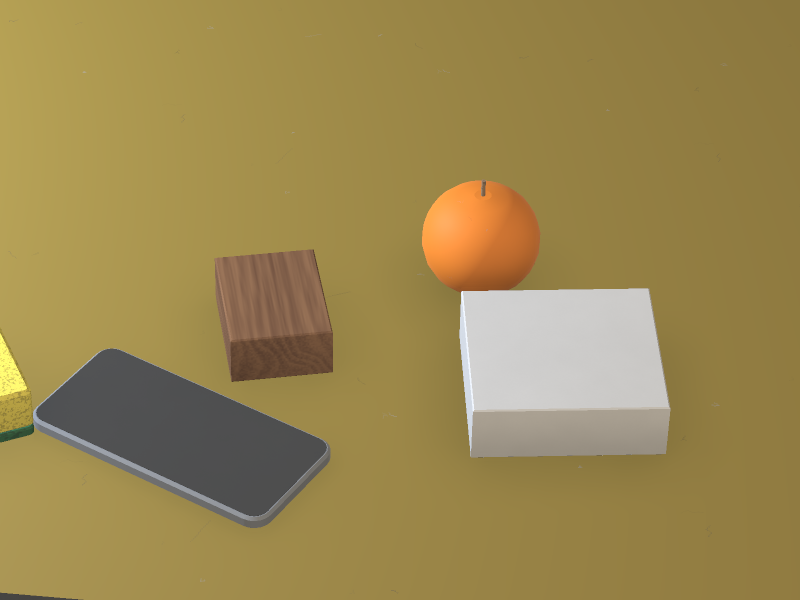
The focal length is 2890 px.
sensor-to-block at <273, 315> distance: 1.60 m
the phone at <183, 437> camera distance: 1.55 m
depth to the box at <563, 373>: 1.56 m
